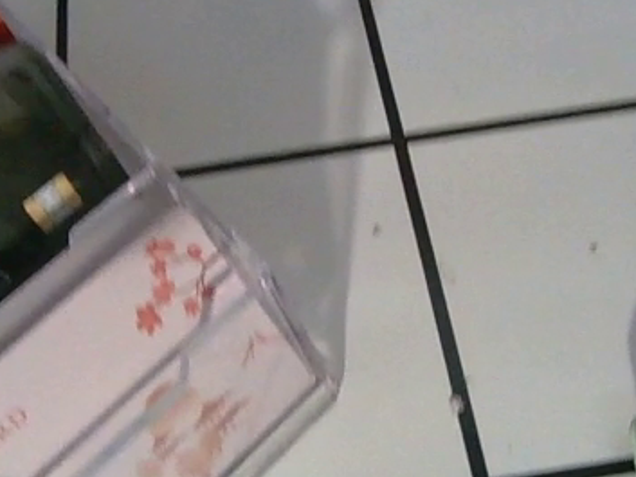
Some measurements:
Who is nearer to the camera, the spot at pixel (483, 301) or the spot at pixel (20, 252)? Reply in plain English. Between the spot at pixel (483, 301) and the spot at pixel (20, 252), the lens is nearest to the spot at pixel (20, 252).
Say whether the white card seen at (71, 423) is located less than 30 cm from the camera that shot this. (Y/N) Y
depth from camera for the box seen at (251, 297)
Round it. Reply in plain English. The camera depth at the box seen at (251, 297) is 15 cm.
I need to know which of the spot at pixel (566, 18) and the spot at pixel (45, 391) is farther from the camera. Reply in plain English. When the spot at pixel (566, 18) and the spot at pixel (45, 391) are compared by camera distance, the farther is the spot at pixel (566, 18).
Tell me the distance from the camera to the spot at pixel (17, 265). Round it. Reply in plain English. Seen from the camera, the spot at pixel (17, 265) lies at a depth of 15 cm.
